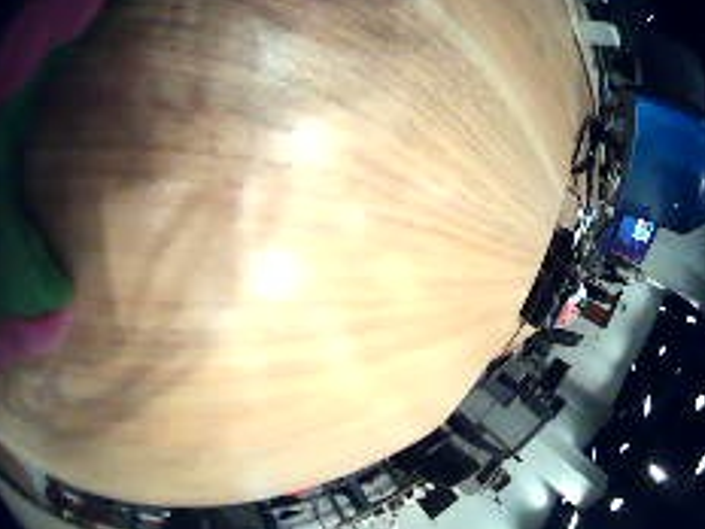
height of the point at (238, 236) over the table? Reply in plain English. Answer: It's 0.0 cm up.
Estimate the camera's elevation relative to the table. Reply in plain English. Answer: It's 5.3 cm up.
